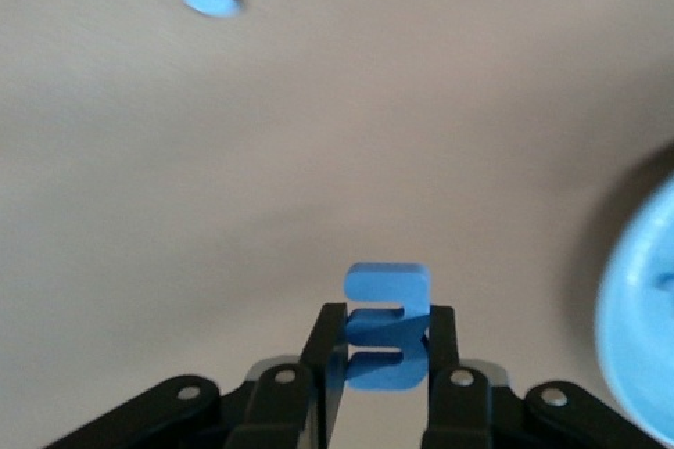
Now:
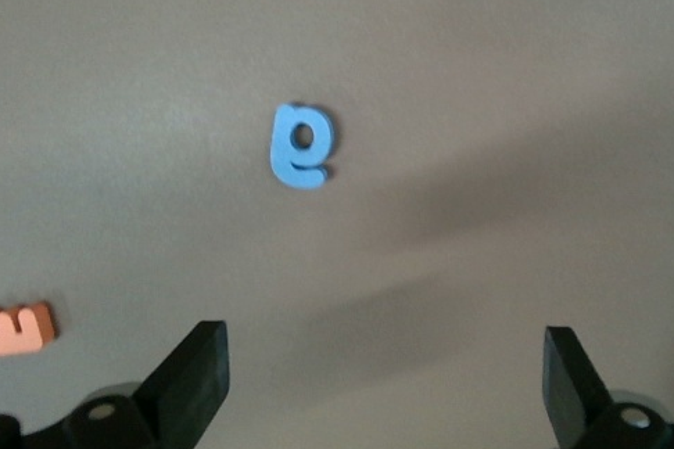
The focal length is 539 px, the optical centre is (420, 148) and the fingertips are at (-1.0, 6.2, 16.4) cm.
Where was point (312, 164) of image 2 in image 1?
out of view
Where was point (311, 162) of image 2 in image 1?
out of view
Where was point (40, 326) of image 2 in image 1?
out of view
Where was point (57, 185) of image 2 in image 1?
out of view
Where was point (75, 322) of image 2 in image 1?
[0, 145]
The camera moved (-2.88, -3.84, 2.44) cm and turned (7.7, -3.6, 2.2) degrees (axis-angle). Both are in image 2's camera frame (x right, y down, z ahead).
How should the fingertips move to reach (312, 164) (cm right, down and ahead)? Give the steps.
Match in image 1: out of view, so can't triangulate
Depth by eye ≈ 21.9 cm
Right of the camera = (x - centre x) * depth / focal length = (312 - 420) * 21.9 / 539 = -4.4 cm
Down from the camera = (y - centre y) * depth / focal length = (164 - 148) * 21.9 / 539 = 0.7 cm
From the fingertips = (right, down, depth) - fingertips = (-4.4, 0.7, 21.9) - (-1.0, 6.2, 16.4) = (-3.4, -5.5, 5.5) cm
Would the fingertips close on that exact spot? no
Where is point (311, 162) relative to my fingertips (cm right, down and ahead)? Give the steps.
Match in image 1: out of view, so can't triangulate
Depth by eye ≈ 21.9 cm
Right of the camera = (x - centre x) * depth / focal length = (311 - 420) * 21.9 / 539 = -4.4 cm
Down from the camera = (y - centre y) * depth / focal length = (162 - 148) * 21.9 / 539 = 0.6 cm
From the fingertips = (right, down, depth) - fingertips = (-4.4, 0.6, 21.9) - (-1.0, 6.2, 16.4) = (-3.4, -5.6, 5.5) cm
Would the fingertips close on that exact spot? no
